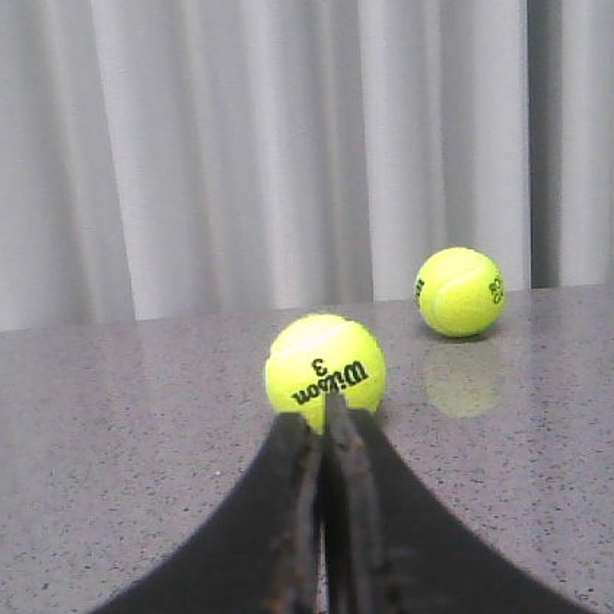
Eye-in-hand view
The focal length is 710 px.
In this picture, how far from the camera is the yellow ball at (x=458, y=283)? In centimetres, please. Return JSON.
Answer:
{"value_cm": 51.5}
how wide would u say the yellow ball at (x=458, y=283) is
In centimetres, please. Return JSON.
Answer:
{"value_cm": 6.4}
